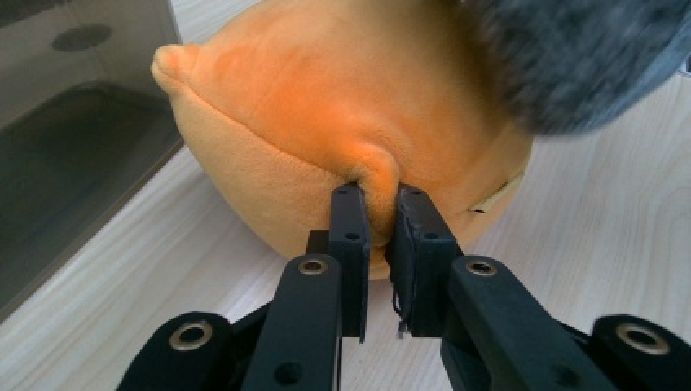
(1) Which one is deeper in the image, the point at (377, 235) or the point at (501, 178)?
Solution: point at (501, 178)
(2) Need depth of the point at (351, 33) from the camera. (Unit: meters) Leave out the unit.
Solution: 0.13
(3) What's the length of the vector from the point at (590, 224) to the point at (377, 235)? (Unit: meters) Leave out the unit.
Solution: 0.14
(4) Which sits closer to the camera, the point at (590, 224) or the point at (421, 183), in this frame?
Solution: point at (421, 183)
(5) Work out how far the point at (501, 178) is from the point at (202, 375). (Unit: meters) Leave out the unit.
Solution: 0.12
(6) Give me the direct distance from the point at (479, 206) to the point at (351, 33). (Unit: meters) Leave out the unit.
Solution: 0.08
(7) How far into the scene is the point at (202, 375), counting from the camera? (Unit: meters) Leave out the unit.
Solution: 0.05
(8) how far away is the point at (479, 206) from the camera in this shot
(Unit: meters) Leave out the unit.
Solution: 0.14
